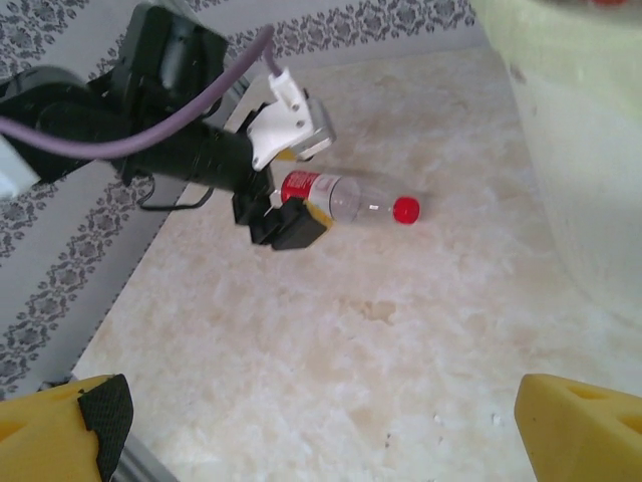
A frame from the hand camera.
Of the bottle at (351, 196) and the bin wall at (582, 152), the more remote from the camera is the bottle.
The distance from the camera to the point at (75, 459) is 0.07 meters.
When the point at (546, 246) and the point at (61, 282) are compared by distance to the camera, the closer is the point at (546, 246).
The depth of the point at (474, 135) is 0.50 meters.
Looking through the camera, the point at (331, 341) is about 0.46 meters away.
